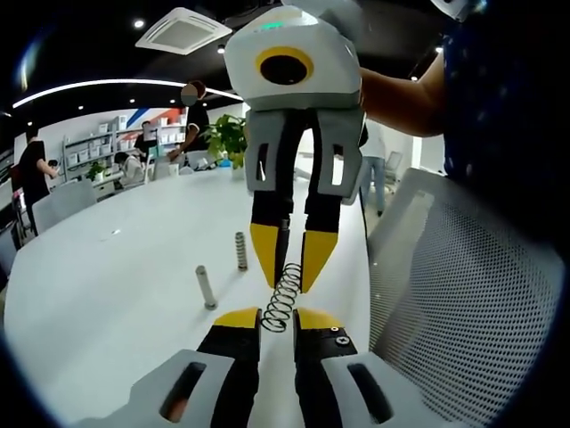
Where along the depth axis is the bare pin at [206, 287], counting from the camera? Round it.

18 centimetres

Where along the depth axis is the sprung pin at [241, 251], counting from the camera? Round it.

26 centimetres

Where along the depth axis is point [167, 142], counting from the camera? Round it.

419 centimetres

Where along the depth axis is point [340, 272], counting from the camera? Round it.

26 centimetres

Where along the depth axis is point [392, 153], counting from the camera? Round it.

379 centimetres

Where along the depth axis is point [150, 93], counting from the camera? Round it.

310 centimetres

